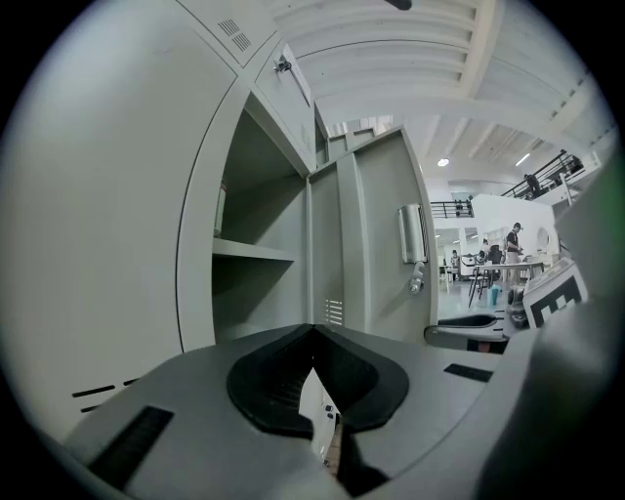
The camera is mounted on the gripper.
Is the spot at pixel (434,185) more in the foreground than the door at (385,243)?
no
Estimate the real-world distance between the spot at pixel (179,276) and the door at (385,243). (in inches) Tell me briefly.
Going straight from the spot at pixel (179,276) to the door at (385,243) covers 11.4 in.
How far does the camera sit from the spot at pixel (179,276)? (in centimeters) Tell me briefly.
The spot at pixel (179,276) lies at roughly 8.3 cm from the camera.
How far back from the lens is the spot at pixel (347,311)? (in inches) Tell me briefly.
Looking through the camera, the spot at pixel (347,311) is about 11.1 in away.
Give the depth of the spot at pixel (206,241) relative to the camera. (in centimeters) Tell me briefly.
The spot at pixel (206,241) has a depth from the camera of 10.7 cm.
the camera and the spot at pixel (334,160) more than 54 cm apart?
no
